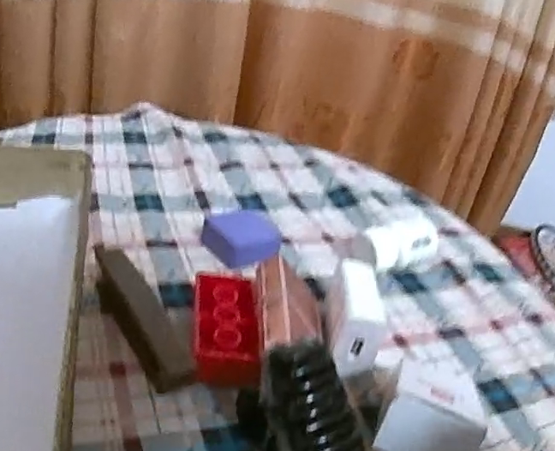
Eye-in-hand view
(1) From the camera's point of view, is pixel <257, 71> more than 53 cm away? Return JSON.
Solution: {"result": true}
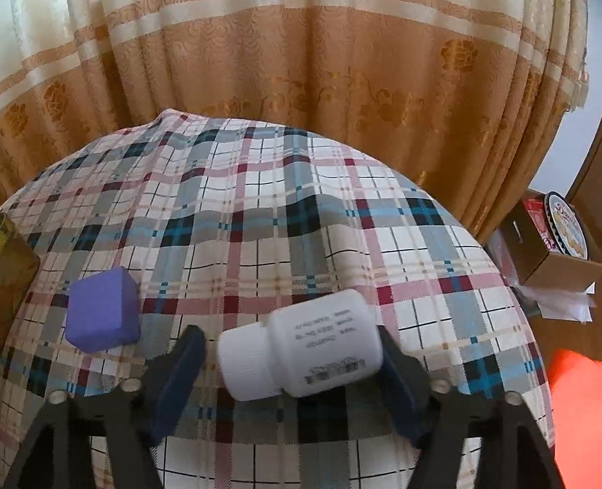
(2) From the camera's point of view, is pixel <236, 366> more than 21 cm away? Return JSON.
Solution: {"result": false}
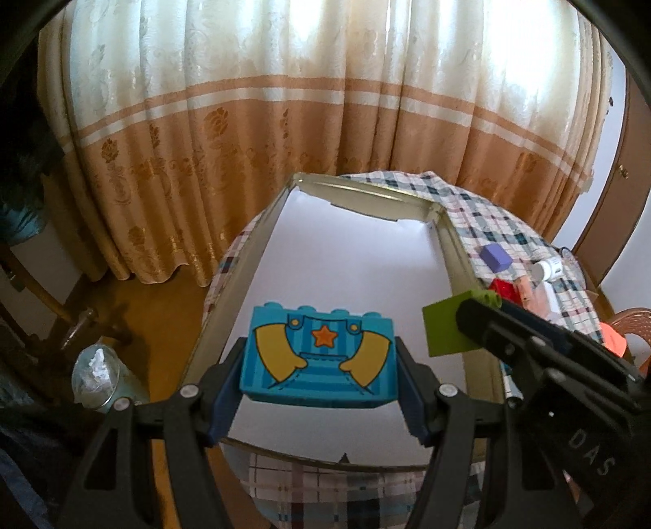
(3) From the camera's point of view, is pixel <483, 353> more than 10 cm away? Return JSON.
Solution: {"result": true}
